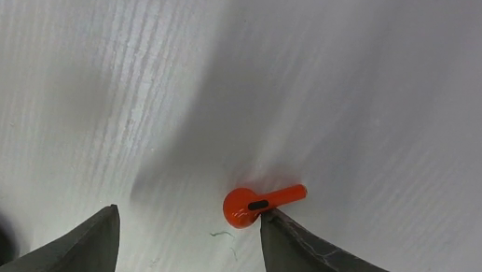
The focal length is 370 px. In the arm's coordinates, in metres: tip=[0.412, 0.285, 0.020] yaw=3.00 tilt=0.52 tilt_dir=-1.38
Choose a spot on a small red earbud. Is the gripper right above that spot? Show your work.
Small red earbud: pixel (242, 204)
Going straight down, the gripper lands at: (192, 205)
Error right in the image ≈ 0.021 m
Error up in the image ≈ 0.006 m
Image right, in the arm's axes = (cos(yaw), sin(yaw)) = (cos(3.00), sin(3.00)) = (-0.990, 0.141)
Image up, in the arm's axes = (-sin(yaw), cos(yaw)) = (-0.141, -0.990)
Move = error right × image right + error up × image up = 0.021 × (-0.990, 0.141) + 0.006 × (-0.141, -0.990) = (-0.022, -0.003) m
Target = tip + move = (0.412, 0.285) + (-0.022, -0.003) = (0.390, 0.282) m
Length of the move = √((-0.022)² + (-0.003)²) = 0.022 m
Lined up (within 0.02 m)? 0.022 ≥ 0.02, so no
